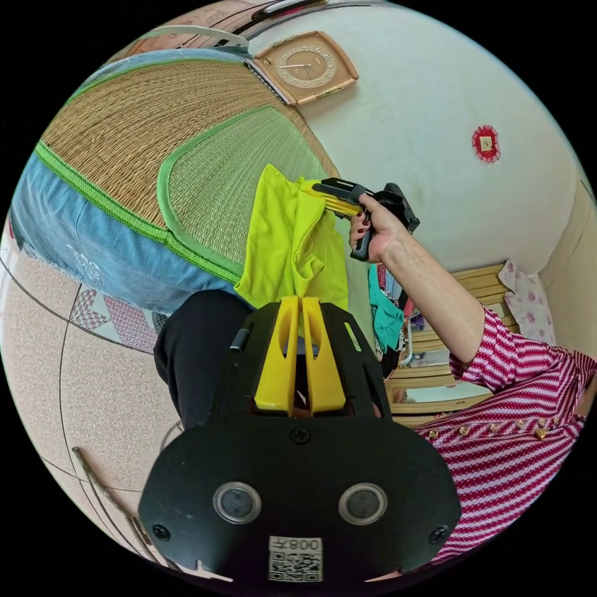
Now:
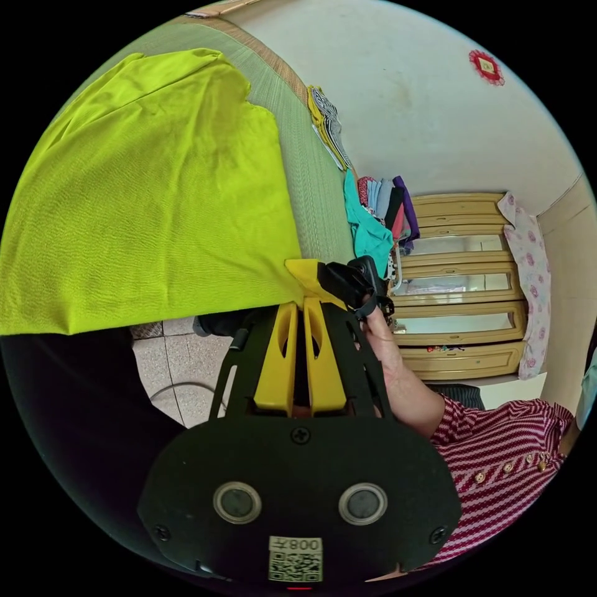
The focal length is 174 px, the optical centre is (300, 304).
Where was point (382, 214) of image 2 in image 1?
[396, 296]
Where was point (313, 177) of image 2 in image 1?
[352, 274]
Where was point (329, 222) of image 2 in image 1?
[359, 306]
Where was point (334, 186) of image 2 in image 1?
[362, 278]
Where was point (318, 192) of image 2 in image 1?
[354, 285]
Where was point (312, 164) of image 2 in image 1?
[351, 264]
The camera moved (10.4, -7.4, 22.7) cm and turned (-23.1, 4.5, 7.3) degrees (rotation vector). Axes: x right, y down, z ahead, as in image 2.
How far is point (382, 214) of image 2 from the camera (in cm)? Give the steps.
Same point in image 1: (396, 296)
Lens distortion: too large to triangulate
Depth ≈ 119.3 cm
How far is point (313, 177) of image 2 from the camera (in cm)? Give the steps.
Same point in image 1: (352, 274)
Lens distortion: too large to triangulate
Depth ≈ 45.8 cm
